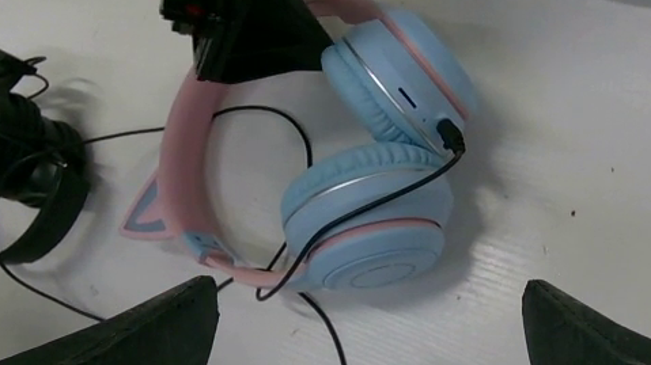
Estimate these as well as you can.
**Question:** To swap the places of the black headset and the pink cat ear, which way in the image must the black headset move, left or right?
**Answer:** right

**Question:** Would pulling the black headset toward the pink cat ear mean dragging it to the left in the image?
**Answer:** no

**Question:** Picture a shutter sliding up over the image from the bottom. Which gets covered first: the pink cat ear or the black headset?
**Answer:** the pink cat ear

